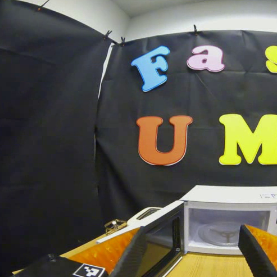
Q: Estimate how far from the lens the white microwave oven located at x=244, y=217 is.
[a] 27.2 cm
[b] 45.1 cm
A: b
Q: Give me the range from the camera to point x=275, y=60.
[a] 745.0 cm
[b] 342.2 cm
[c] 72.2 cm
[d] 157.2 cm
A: c
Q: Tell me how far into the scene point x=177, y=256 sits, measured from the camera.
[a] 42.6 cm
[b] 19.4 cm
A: a
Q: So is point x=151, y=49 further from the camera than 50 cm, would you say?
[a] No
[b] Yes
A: b
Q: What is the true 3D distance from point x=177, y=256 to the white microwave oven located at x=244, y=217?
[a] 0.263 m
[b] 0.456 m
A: a
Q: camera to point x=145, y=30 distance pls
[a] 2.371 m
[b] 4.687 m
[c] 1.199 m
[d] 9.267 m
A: c
